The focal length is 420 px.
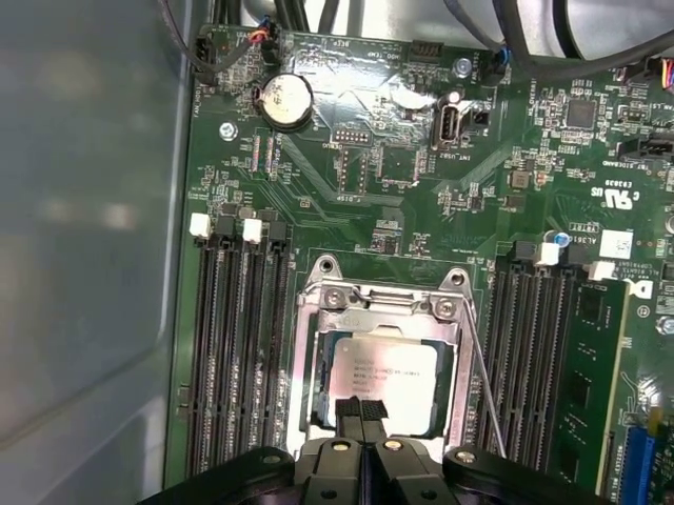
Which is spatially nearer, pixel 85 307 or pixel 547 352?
pixel 85 307

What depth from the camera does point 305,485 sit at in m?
0.095

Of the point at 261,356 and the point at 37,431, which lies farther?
the point at 261,356

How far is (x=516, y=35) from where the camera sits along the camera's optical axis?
141 millimetres

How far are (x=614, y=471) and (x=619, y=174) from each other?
0.132m

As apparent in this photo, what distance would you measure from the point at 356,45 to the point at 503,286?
0.392 feet

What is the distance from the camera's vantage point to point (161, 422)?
0.182m

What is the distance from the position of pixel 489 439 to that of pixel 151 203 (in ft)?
0.560

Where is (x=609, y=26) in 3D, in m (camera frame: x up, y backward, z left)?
(0.104, -0.186, -0.123)

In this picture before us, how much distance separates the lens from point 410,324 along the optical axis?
0.570 feet

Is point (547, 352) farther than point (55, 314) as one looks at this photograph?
Yes

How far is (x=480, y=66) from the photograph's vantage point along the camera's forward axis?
173mm

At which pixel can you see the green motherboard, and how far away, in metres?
(421,189), 0.177 metres

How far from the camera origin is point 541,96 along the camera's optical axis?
6.88 inches

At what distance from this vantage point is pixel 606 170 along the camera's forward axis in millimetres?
176

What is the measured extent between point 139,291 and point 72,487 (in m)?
0.064

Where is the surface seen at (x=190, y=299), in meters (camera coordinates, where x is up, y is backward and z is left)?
(-0.018, -0.179, 0.063)

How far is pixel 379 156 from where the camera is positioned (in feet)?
0.580
